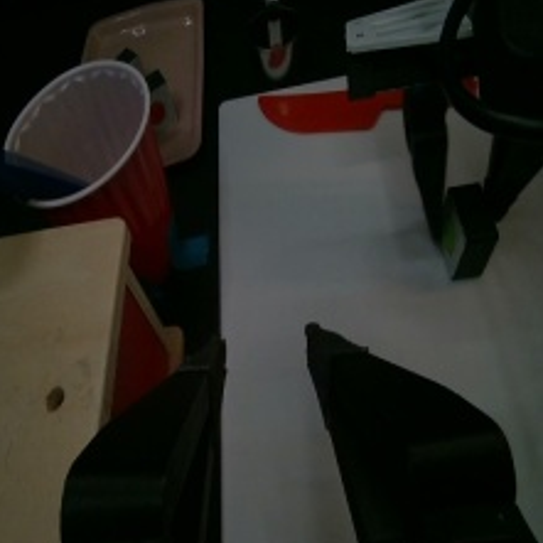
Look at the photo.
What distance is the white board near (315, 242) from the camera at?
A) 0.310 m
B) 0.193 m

A)

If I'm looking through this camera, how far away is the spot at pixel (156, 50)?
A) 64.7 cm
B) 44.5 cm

B)

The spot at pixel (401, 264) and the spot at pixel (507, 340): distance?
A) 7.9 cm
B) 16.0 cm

A)

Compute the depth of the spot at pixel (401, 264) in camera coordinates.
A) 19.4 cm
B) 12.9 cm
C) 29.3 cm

C)

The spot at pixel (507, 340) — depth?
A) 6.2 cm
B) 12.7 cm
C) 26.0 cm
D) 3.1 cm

C)

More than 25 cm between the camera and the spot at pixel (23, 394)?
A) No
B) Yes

A)

